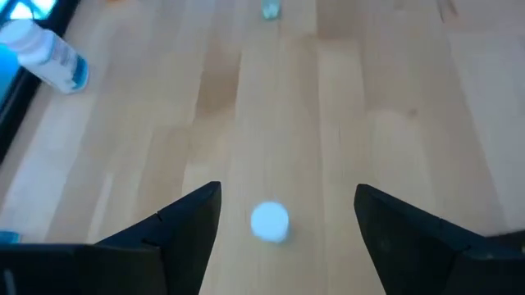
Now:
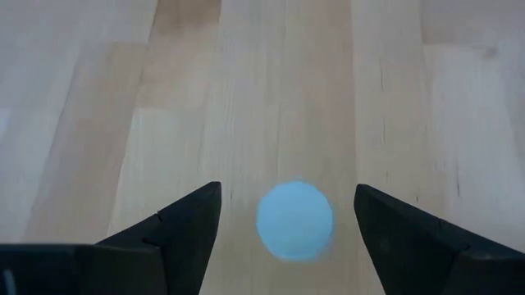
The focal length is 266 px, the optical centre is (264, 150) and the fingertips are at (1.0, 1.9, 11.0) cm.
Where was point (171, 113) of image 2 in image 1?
[207, 166]
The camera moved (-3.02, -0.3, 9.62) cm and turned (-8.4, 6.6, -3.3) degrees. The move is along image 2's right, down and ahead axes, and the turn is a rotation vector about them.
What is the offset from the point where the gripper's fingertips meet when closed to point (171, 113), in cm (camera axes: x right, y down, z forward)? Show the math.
In image 1: (207, 166)
Lens distortion: small
Corrected for the turn = (207, 166) rotated by (8.4, -6.6, 3.3) degrees = (174, 122)
Shift in y = 122 - 113 = 9 px, too small to triangulate
Depth: about 16.9 cm
Right of the camera = (x - centre x) * depth / focal length = (171 - 264) * 16.9 / 266 = -5.9 cm
Down from the camera = (y - centre y) * depth / focal length = (113 - 150) * 16.9 / 266 = -2.4 cm
Offset = (right, down, depth) - fingertips = (-5.9, -2.4, 16.9) - (1.0, 1.9, 11.0) = (-6.9, -4.3, 5.9) cm
Between the fingers? no
